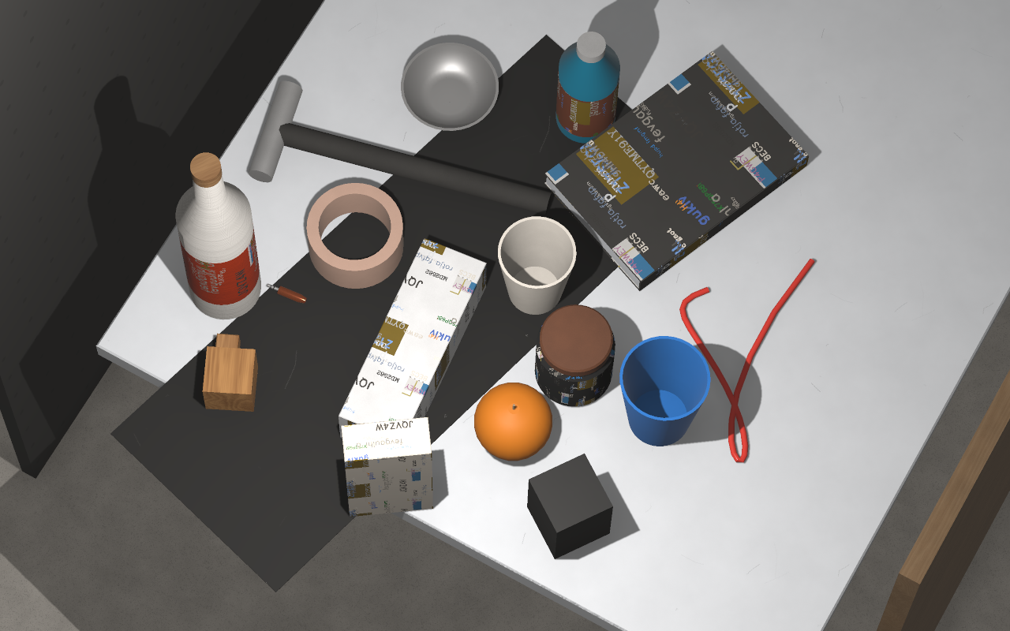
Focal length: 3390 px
Am I right that the bottle located at (218, 242) is closer to the camera than the point at (35, 550), or not? Write 1 for yes and 0 for no.
=> 1
What's the distance from my viewpoint to the jar located at (574, 356), in meters? Leave out the unit.
=> 3.45
The cup located at (536, 263) to the point at (207, 248), how far, in meters? Leave out the unit.
=> 0.38
Quick one: depth of the cup located at (536, 263), in meters? Leave out the unit.
=> 3.58
